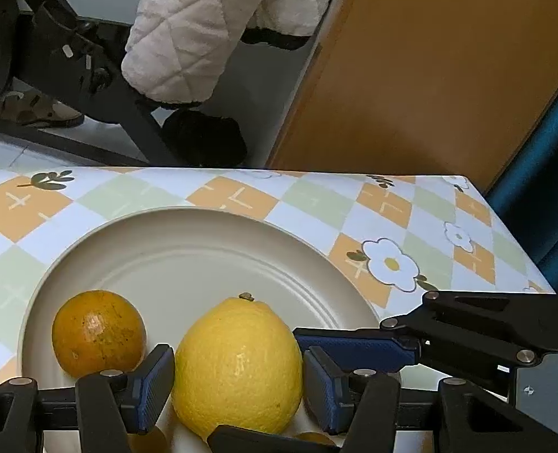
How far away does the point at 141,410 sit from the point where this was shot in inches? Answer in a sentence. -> The range from the camera to the point at 141,410 is 3.9 inches.
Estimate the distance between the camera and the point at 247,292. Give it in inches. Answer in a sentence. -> The distance between the lens and the point at 247,292 is 9.3 inches.
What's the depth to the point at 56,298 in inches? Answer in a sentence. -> From the lens, the point at 56,298 is about 7.0 inches away.
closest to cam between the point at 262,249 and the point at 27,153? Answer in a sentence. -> In the comparison between the point at 262,249 and the point at 27,153, the closer to the camera is the point at 262,249.
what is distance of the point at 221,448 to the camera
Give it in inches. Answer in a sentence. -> The camera is separated from the point at 221,448 by 5.2 inches.
